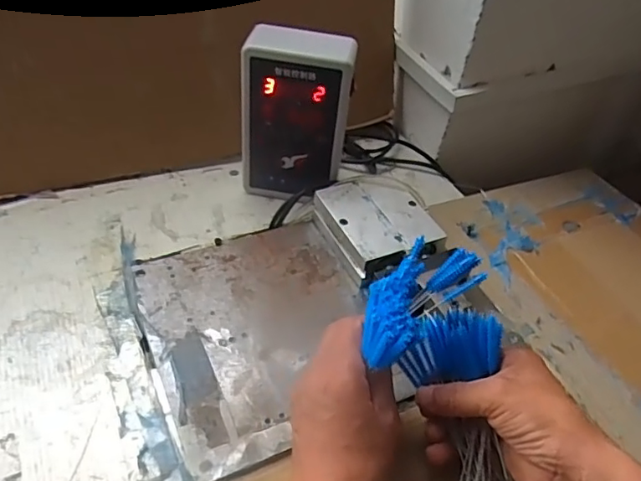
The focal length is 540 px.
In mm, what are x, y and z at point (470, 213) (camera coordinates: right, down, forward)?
(181, -33, 645)

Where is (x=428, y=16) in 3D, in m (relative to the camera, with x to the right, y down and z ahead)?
(0.133, -0.276, 0.660)

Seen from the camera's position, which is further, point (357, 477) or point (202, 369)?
point (202, 369)

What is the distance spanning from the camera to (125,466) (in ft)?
1.288

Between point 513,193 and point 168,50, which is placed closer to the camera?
point 168,50

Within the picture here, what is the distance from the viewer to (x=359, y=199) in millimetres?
566

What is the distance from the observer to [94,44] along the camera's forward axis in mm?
567

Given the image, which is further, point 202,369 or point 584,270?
point 584,270

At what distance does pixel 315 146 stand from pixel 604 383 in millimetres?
358

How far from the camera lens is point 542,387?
36.2 cm

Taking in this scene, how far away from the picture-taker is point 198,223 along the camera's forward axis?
59.1cm

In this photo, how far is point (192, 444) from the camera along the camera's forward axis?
39.9 cm

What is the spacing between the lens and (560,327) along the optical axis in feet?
1.714

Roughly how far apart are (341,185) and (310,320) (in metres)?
0.163

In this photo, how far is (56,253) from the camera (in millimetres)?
541

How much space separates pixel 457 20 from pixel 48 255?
51.2 centimetres

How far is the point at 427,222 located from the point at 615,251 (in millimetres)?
247

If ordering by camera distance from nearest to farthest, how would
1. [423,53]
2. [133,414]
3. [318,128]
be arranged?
[133,414], [318,128], [423,53]

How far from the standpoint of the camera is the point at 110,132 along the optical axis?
61.1 centimetres

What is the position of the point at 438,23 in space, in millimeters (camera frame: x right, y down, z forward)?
(142, -261, 646)

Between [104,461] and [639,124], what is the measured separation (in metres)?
0.916

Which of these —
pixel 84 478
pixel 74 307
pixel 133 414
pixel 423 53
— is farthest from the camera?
pixel 423 53

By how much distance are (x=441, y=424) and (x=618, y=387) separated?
0.192m
